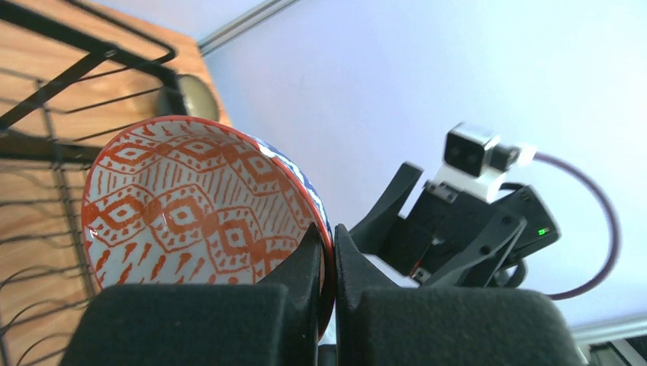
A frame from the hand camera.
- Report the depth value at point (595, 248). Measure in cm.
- 69.3 cm
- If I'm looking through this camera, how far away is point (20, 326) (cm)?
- 32.3 cm
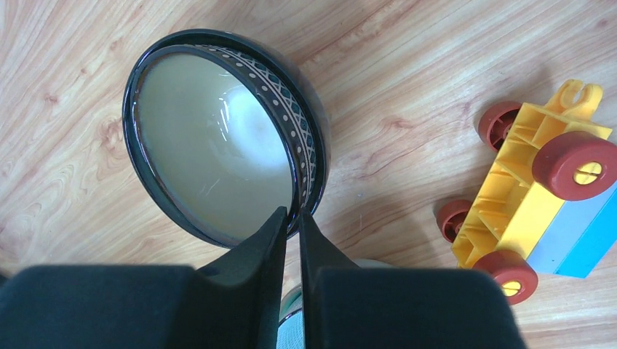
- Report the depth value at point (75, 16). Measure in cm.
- 24.5 cm
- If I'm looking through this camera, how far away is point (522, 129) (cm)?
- 15.7 cm
